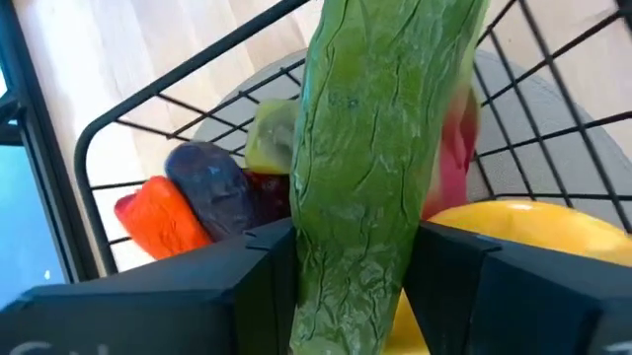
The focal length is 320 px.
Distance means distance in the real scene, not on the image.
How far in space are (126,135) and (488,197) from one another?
1.034ft

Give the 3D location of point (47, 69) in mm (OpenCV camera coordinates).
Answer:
(-289, -119, 337)

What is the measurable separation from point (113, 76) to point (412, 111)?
0.338 m

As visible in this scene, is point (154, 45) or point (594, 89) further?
point (154, 45)

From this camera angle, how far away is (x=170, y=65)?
28.9 cm

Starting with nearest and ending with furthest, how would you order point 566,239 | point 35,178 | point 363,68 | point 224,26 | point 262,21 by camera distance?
point 363,68
point 566,239
point 262,21
point 224,26
point 35,178

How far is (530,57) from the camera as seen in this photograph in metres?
0.200

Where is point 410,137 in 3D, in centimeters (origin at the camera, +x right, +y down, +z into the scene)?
(2.1, -1.0, 7.4)

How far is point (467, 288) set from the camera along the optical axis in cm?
6.4

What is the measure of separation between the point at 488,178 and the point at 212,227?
17.2cm

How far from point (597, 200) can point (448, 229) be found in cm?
17.2

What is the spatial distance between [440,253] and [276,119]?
82 mm

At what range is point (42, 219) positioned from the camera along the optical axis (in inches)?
13.24

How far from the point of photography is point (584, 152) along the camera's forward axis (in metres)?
0.190

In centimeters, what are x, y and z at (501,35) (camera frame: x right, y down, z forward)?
(11.9, -9.5, 20.6)

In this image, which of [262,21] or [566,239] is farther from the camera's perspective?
[262,21]

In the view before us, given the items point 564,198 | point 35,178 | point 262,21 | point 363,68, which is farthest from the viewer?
point 35,178

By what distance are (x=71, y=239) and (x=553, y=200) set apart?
16.43 inches

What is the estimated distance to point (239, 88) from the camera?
0.876 feet

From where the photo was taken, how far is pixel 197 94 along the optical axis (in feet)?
0.920

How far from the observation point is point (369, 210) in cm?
8.0

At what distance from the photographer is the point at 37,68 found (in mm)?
342

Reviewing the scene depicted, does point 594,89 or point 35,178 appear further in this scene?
point 35,178
